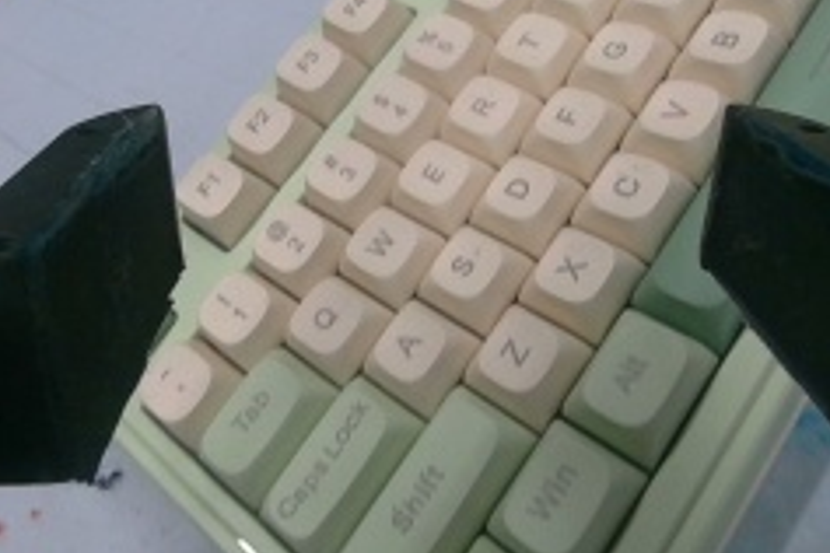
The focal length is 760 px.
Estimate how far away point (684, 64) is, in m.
0.153
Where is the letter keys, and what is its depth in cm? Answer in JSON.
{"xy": [485, 204], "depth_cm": 15.3}
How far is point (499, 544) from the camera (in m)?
0.125
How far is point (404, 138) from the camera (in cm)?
16.8
